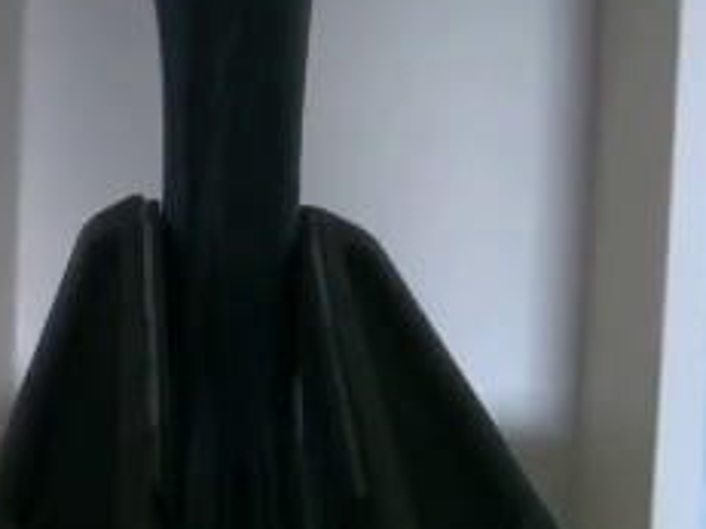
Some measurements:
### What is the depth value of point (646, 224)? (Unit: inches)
It's roughly 19.7 inches from the lens.

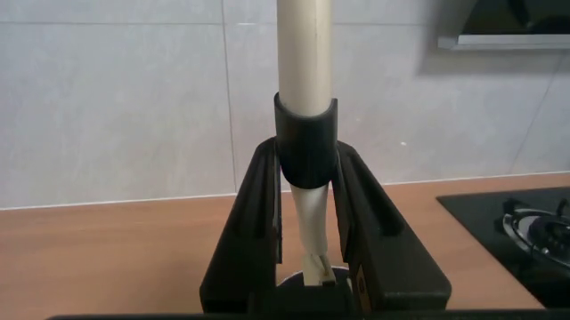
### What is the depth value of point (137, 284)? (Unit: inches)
It's roughly 19.8 inches from the lens.

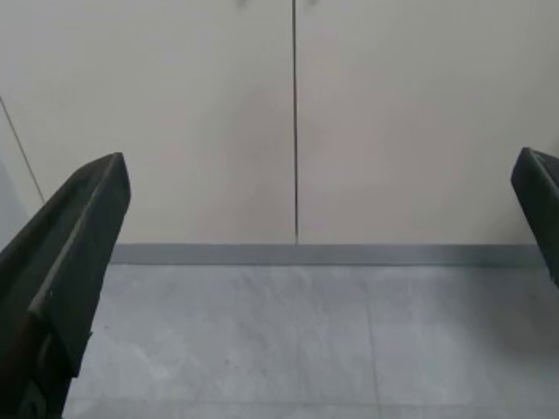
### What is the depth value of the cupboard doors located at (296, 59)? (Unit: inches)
It's roughly 26.8 inches from the lens.

